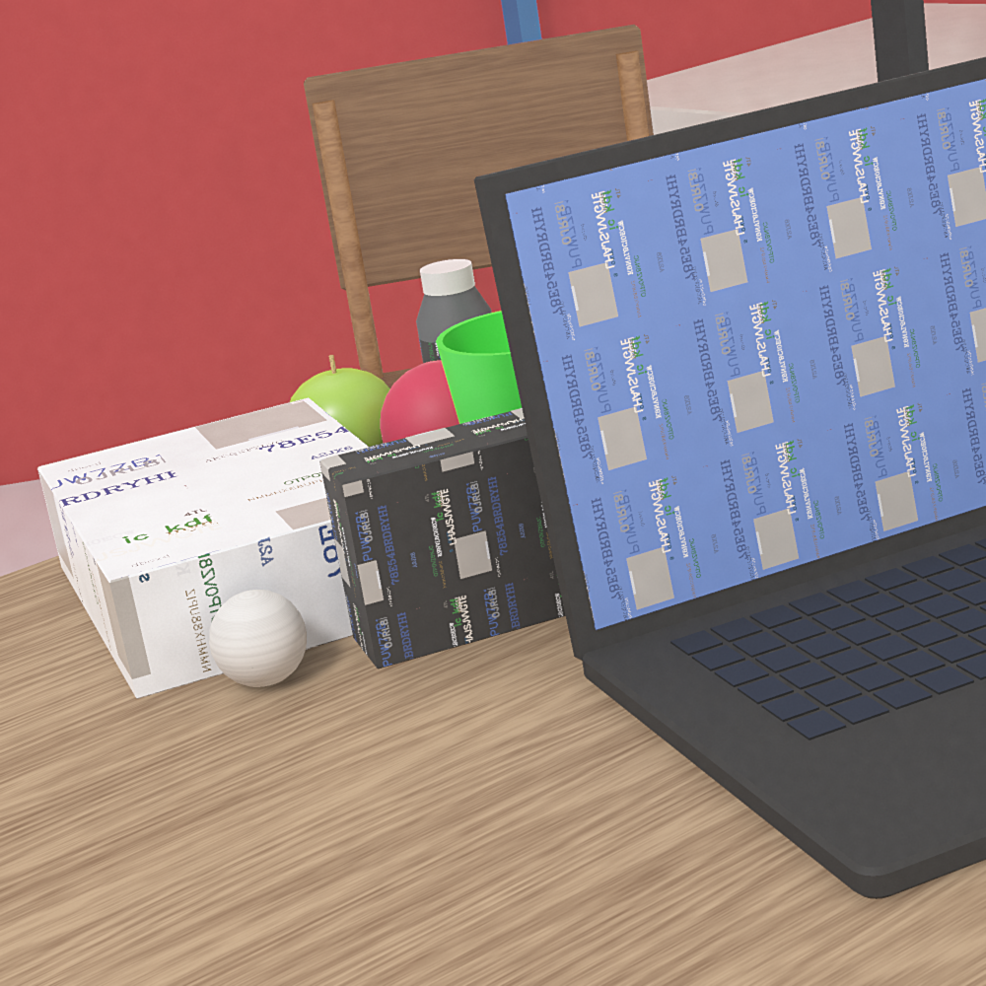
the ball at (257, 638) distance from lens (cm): 89
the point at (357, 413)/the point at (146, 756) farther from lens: point at (357, 413)
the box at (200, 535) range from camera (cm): 94
